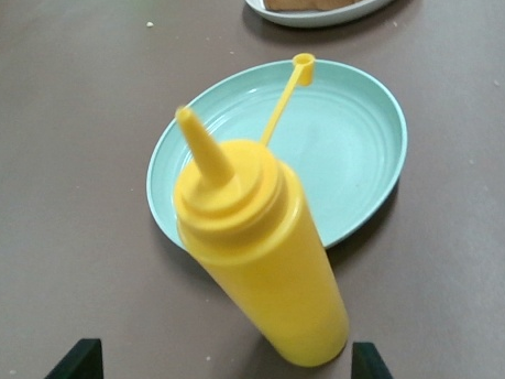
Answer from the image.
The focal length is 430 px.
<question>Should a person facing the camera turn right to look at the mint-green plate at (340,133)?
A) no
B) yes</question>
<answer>A) no</answer>
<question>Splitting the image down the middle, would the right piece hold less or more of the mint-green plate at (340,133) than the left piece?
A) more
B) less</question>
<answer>A) more</answer>
